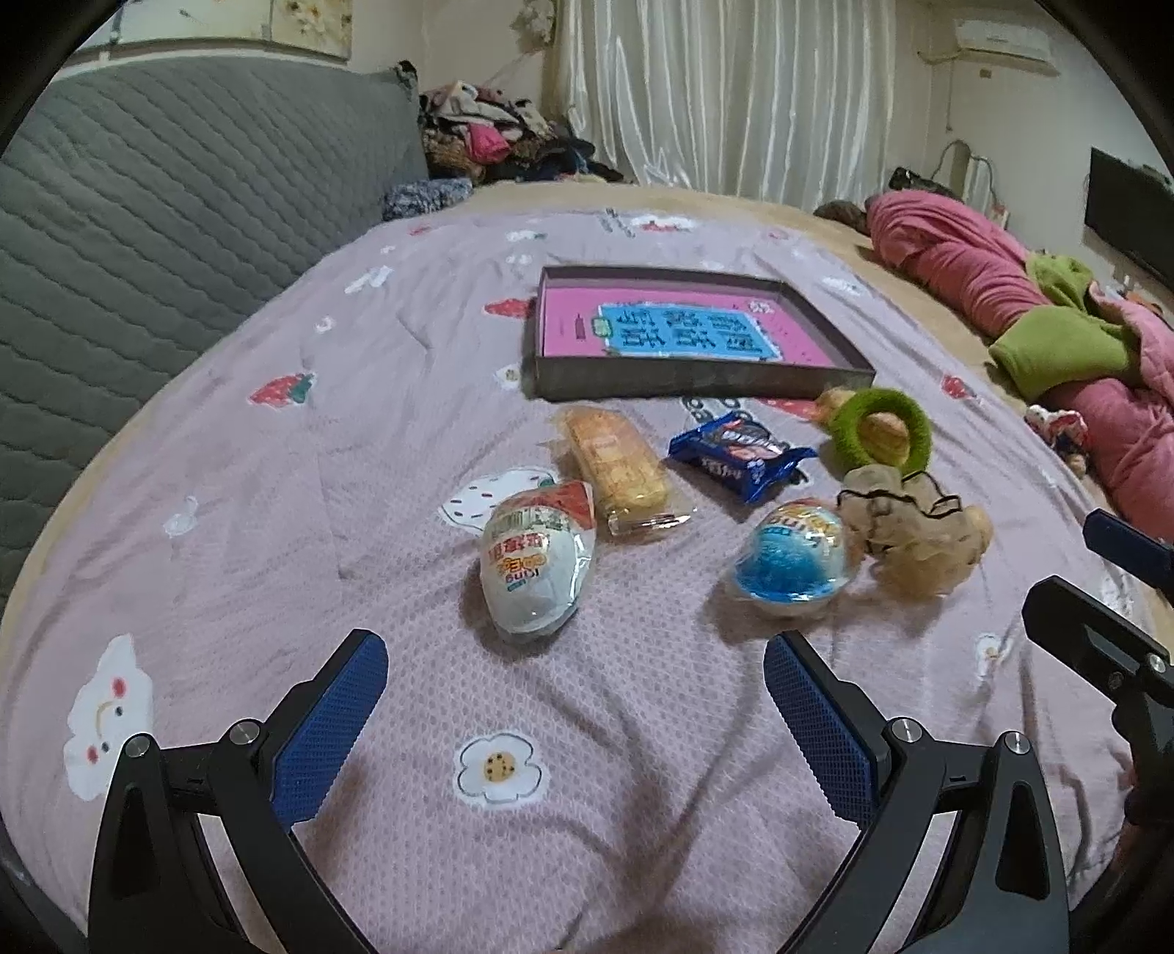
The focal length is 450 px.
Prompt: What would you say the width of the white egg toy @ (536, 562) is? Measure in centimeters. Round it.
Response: 5 centimeters

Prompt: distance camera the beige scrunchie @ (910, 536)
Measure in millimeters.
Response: 157 millimeters

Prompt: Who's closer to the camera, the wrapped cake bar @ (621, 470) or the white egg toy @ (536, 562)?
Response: the white egg toy

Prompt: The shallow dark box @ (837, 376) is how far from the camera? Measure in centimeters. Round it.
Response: 34 centimeters

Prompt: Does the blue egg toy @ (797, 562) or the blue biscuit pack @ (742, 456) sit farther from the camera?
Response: the blue biscuit pack

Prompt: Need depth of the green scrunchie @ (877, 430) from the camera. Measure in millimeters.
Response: 277 millimeters

